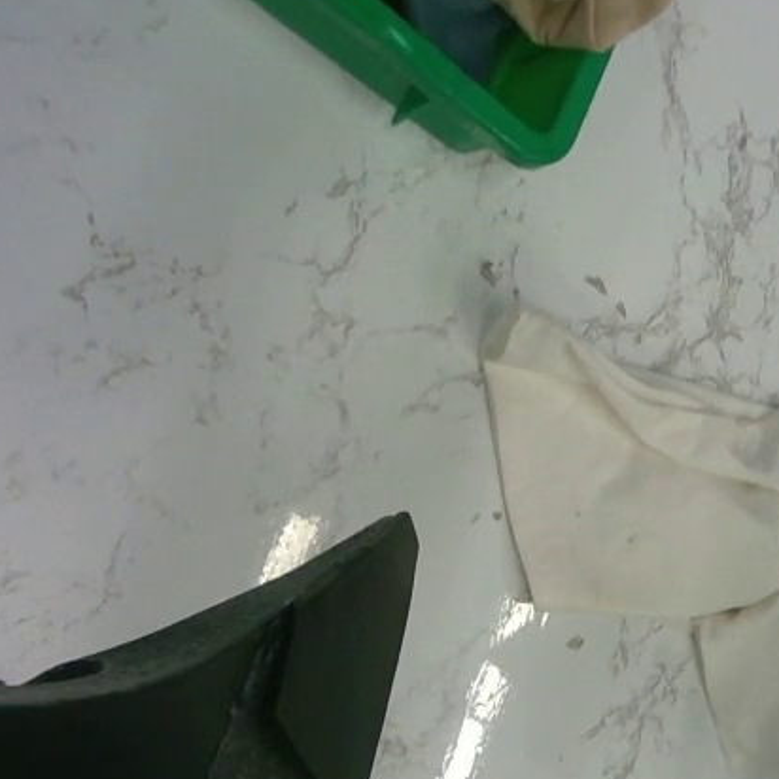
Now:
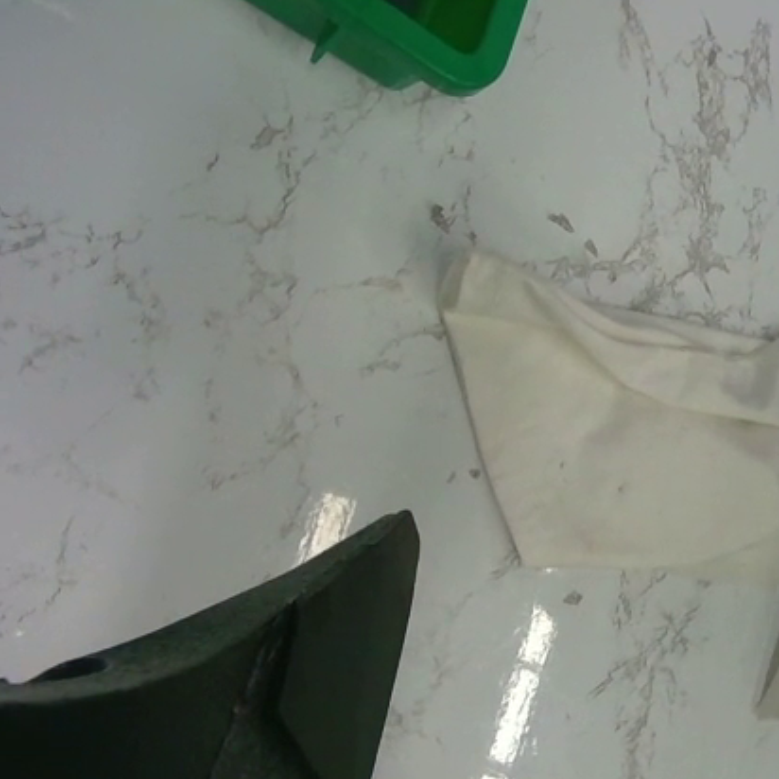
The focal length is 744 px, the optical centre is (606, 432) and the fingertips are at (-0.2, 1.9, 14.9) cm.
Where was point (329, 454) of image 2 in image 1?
[366, 488]
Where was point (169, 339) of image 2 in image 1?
[233, 368]
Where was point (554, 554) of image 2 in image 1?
[564, 599]
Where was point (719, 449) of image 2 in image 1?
[723, 508]
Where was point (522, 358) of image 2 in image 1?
[552, 409]
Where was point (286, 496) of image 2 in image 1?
[322, 525]
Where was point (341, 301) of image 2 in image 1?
[391, 344]
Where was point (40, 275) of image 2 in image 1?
[125, 301]
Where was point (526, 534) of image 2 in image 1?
[540, 577]
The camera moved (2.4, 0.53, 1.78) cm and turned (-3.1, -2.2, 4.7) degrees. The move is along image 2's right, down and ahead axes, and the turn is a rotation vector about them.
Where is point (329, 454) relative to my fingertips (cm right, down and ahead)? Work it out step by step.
Match in image 1: (366, 488)
Lens distortion: small
With the camera's turn undone = (366, 488) rotated by (3.1, 2.2, -4.7) degrees = (402, 465)
Shift in x = 402 − 329 = 73 px
Pixels from centre = 402 − 606 = -204 px
Depth = (focal length × move right − pixels from centre × move ahead) / shift = (744 × 2.4 − (-204) × 1.78) / 73 = (1785.6 − (-363.12)) / 73 = 2148.72 / 73 = 29.4 cm
Right of the camera = (x − centre x) × depth / focal length = (329 − 606) × 29.4 / 744 = -10.9 cm
Down from the camera = (y − centre y) × depth / focal length = (454 − 432) × 29.4 / 744 = 0.9 cm
From the fingertips = (right, down, depth) − fingertips = (-10.9, 0.9, 29.4) − (-0.2, 1.9, 14.9) = (-10.7, -1.0, 14.5) cm
Is that point where the fingertips would close? no
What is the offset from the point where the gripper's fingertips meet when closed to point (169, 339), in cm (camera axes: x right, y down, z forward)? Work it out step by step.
Match in image 1: (233, 368)
Lens distortion: small
With the camera's turn undone = (233, 368) rotated by (3.1, 2.2, -4.7) degrees = (261, 358)
Shift in x = 261 − 169 = 92 px
Pixels from centre = 261 − 606 = -345 px
Depth = (focal length × move right − pixels from centre × move ahead) / shift = (744 × 2.4 − (-345) × 1.78) / 92 = (1785.6 − (-614.1)) / 92 = 2399.7 / 92 = 26.1 cm
Right of the camera ≈ -15.5 cm
Down from the camera ≈ -3.3 cm
From the fingertips = (right, down, depth) − fingertips = (-15.5, -3.3, 26.1) − (-0.2, 1.9, 14.9) = (-15.3, -5.2, 11.2) cm
Is that point where the fingertips would close? no
